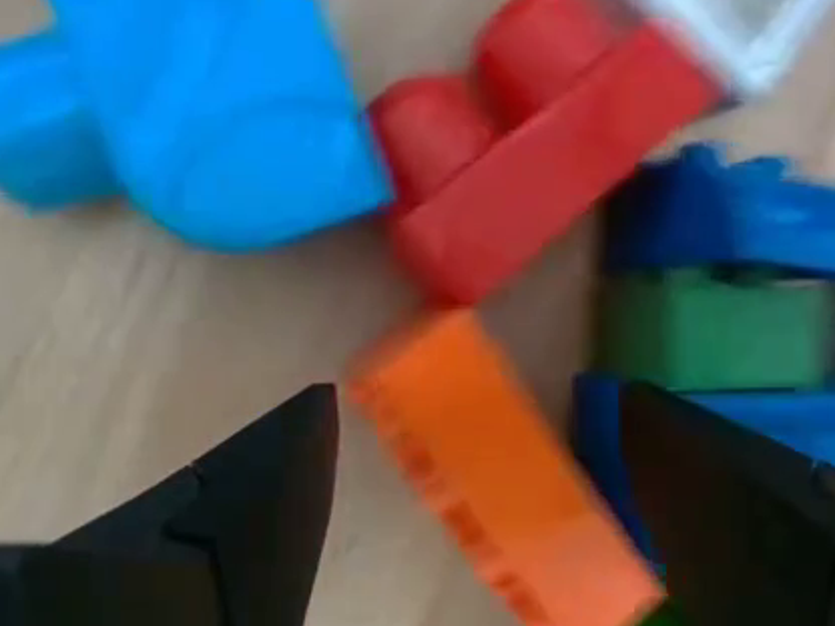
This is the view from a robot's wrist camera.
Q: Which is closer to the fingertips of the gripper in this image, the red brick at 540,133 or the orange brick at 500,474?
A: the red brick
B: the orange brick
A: B: the orange brick
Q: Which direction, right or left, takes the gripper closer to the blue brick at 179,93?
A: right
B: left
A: B: left
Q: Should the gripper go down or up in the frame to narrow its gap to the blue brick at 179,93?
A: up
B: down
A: A: up
